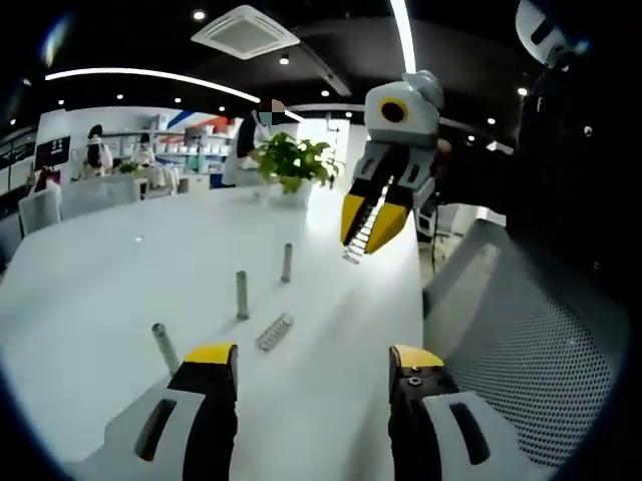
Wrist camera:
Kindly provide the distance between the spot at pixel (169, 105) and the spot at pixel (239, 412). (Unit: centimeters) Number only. 516.6
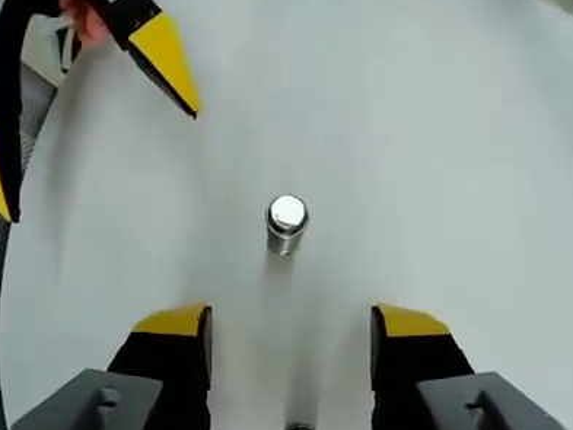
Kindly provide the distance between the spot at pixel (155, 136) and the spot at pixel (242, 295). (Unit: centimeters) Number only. 10.9
